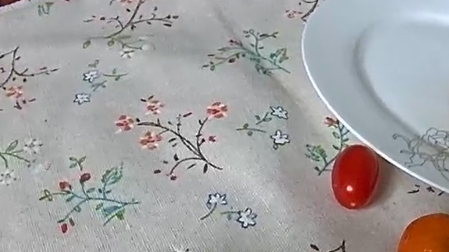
<question>If the robot picked up the white plate @ (384, 51), would it need to carry it left or right to reach the floral cloth @ (129, 142)?</question>
<answer>Left</answer>
<question>Without touching the camera, which way should the red cherry tomato @ (357, 164) be moved sideways so that it's centred horizontally in the frame?</question>
<answer>Left</answer>
<question>Estimate the width of the red cherry tomato @ (357, 164): is it below 40 millimetres?</question>
<answer>Yes</answer>
<question>in the photo, does the white plate @ (384, 51) have to go down or up to get to the floral cloth @ (129, 142)?</question>
<answer>Down</answer>
<question>In image coordinates, must the white plate @ (384, 51) move up or down to reach the red cherry tomato @ (357, 164)?</question>
<answer>Down</answer>
